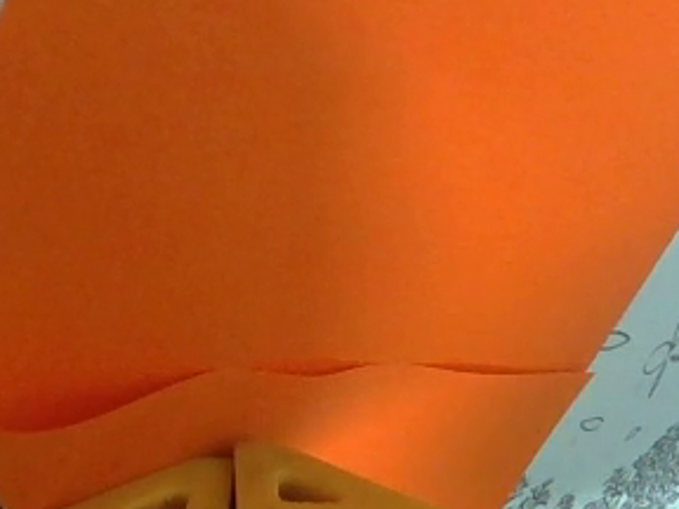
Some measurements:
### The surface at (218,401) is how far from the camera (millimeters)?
Depth: 87 millimetres.

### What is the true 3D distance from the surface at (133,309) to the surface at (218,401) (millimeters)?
I get 17 millimetres.

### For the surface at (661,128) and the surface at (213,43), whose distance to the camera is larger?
The surface at (661,128) is farther.

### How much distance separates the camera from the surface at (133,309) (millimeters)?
The surface at (133,309) sits about 73 millimetres away.

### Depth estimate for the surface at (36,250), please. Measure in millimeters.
Approximately 64 millimetres.

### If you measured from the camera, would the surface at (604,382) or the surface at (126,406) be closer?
Pretty sure it's the surface at (126,406).

